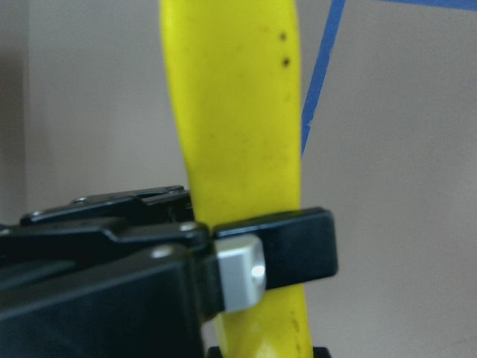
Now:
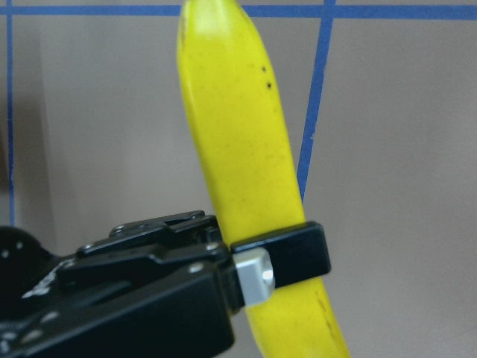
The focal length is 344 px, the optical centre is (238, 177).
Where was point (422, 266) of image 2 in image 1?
[411, 273]
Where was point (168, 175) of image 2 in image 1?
[151, 150]
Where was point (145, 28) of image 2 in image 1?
out of view
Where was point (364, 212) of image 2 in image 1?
[356, 210]
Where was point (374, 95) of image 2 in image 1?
[381, 84]
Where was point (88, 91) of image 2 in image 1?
[75, 51]
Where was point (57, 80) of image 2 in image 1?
[43, 37]
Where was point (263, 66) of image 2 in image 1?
moved
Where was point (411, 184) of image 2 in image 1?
[409, 185]
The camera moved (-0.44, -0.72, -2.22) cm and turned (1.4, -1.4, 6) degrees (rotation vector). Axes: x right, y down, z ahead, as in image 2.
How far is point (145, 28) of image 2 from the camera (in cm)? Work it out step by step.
In image 1: out of view, so can't triangulate
Depth ≈ 35.6 cm
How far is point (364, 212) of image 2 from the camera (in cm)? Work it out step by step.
In image 1: (356, 210)
Lens distortion: small
Without the rotation = (356, 210) rotated by (-1.4, 1.4, -6) degrees = (369, 206)
Shift in y = 206 - 212 = -6 px, too small to triangulate
Depth ≈ 29.6 cm
